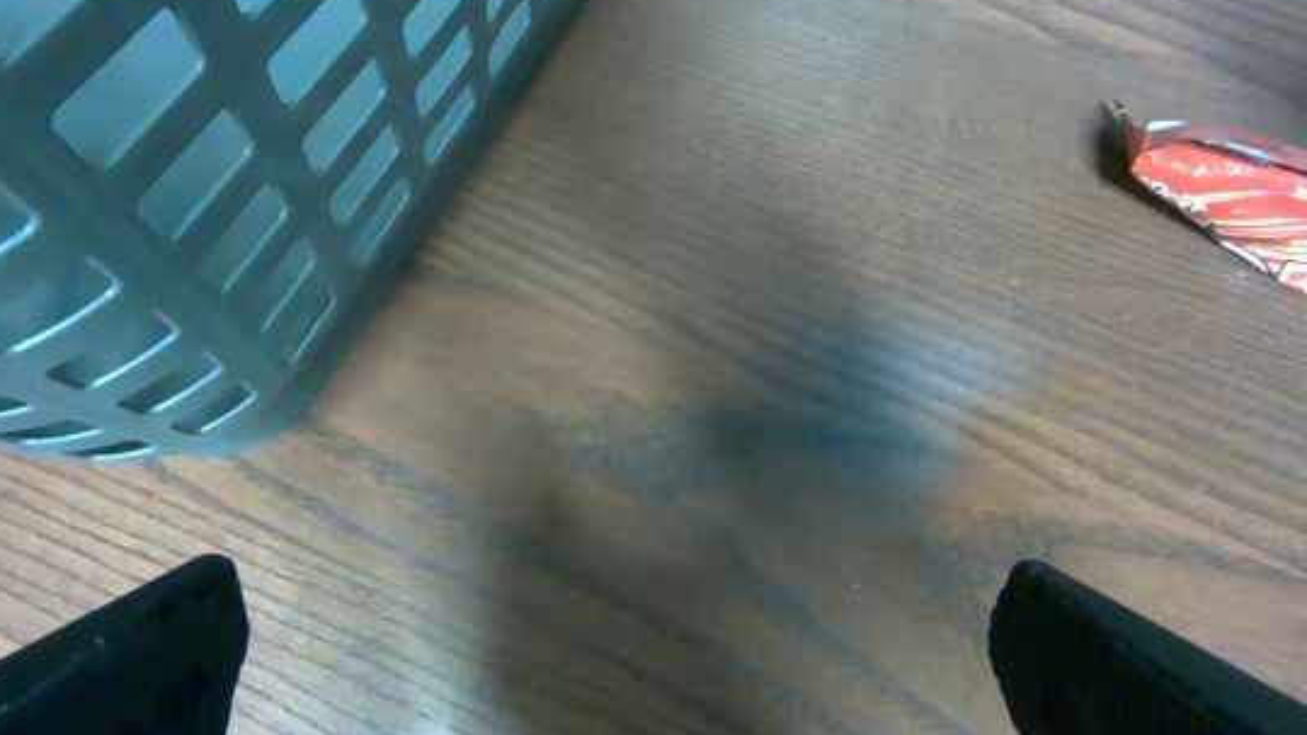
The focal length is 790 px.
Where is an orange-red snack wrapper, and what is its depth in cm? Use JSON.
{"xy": [1283, 202], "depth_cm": 24.6}
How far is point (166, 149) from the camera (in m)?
0.120
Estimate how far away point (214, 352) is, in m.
0.164
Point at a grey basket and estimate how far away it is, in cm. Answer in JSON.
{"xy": [115, 27], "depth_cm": 10.3}
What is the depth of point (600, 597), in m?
0.215
